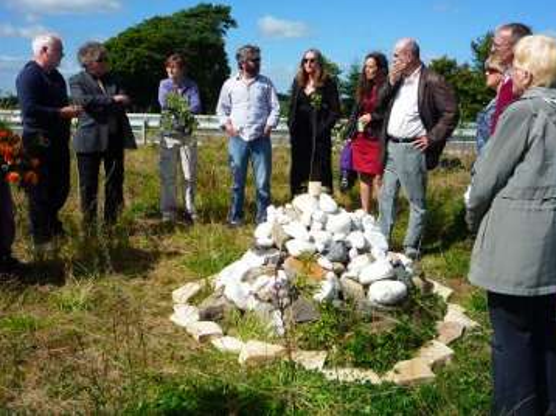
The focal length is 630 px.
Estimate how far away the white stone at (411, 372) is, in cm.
366.4
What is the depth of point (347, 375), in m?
3.660
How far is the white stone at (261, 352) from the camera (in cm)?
388.5
